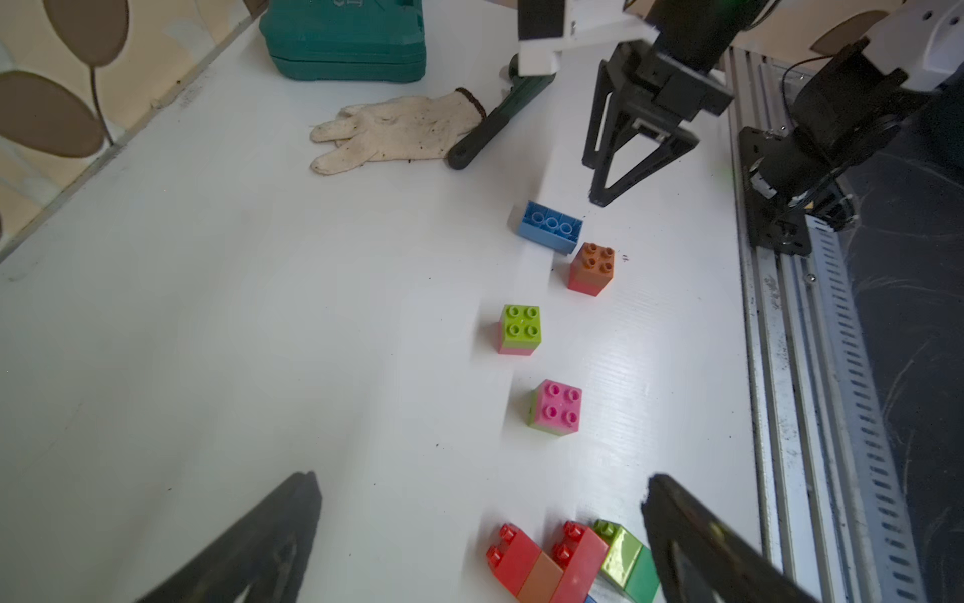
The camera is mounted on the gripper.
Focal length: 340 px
[INFO] gripper tip distance to the dark tool handle at <490, 131>: 406 millimetres
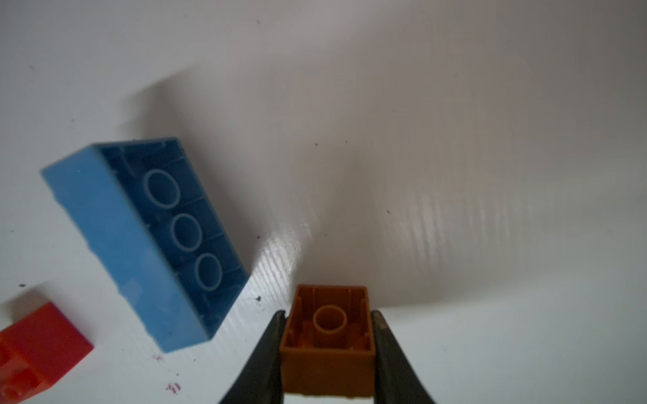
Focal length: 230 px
[INFO] gripper tip distance to the orange brick at <328, 357>: 24 millimetres
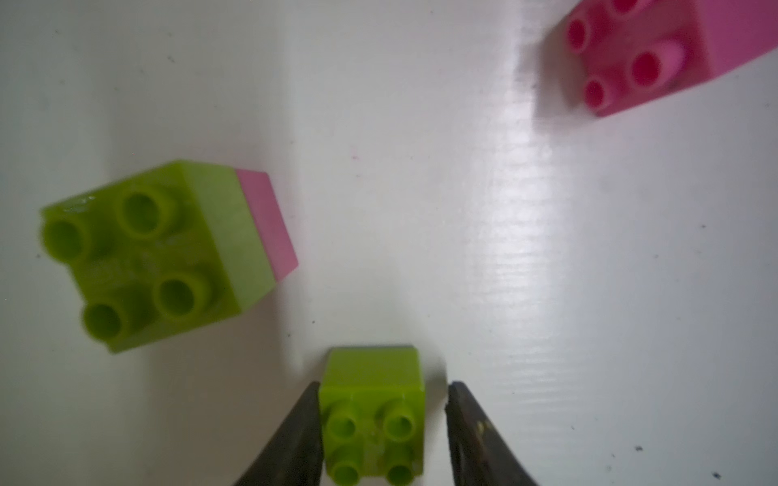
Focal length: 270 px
[INFO] gripper tip distance to the lime brick: 15 millimetres
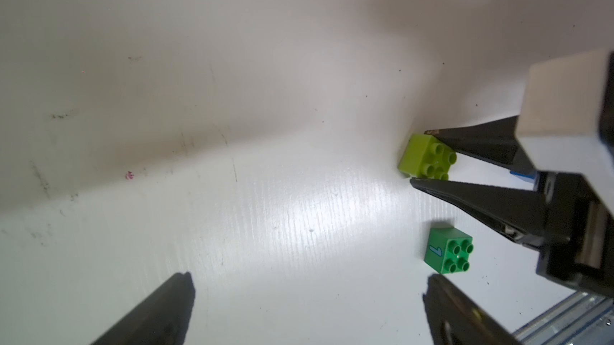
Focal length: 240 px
[INFO] gripper tip distance to the green brick: 171 millimetres
